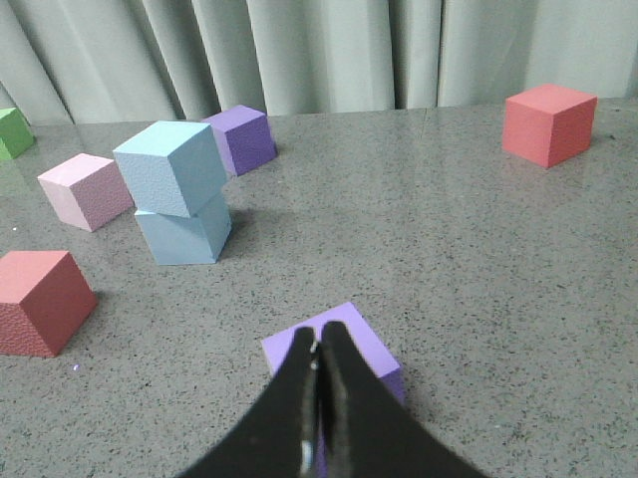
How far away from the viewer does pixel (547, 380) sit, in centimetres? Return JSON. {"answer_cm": 31.0}
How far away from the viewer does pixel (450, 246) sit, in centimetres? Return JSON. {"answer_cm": 43.1}
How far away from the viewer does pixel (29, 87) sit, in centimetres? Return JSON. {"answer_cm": 82.3}
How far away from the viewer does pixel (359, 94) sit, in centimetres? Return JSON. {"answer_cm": 70.5}
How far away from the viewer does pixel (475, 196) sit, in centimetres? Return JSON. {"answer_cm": 48.8}
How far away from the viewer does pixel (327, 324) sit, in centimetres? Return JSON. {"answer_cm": 11.3}
